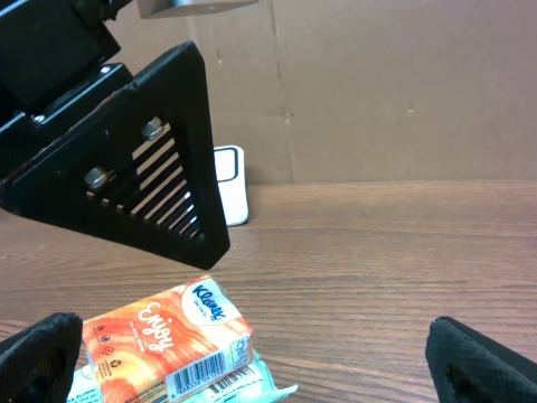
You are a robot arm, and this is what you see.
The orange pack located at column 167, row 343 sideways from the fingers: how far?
43 millimetres left.
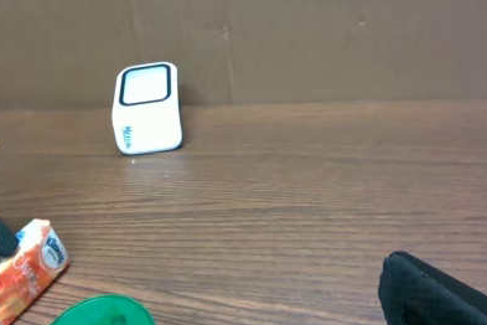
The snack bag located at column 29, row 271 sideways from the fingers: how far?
135 millimetres left.
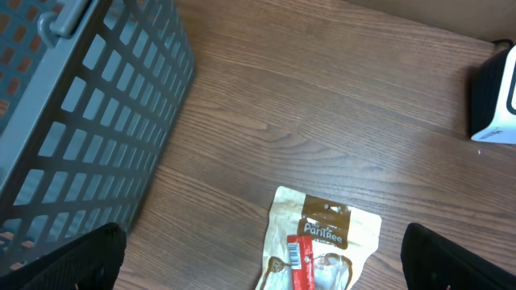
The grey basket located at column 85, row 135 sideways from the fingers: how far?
144 millimetres left.
